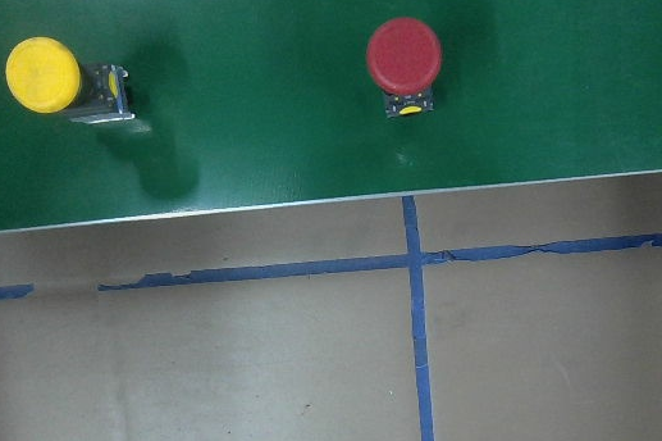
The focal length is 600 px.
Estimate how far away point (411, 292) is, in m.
0.467
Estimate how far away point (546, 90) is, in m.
0.374
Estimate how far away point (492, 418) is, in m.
0.478
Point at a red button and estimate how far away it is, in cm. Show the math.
Position in the image: (402, 49)
Endpoints: (403, 18), (403, 94)
Size in pixels = 94 − 18 = 76 px
Actual size ≈ 3.9 cm
Distance = focal length × actual size ÷ size in pixels = 600 × 3.9 ÷ 76 = 30.8 cm
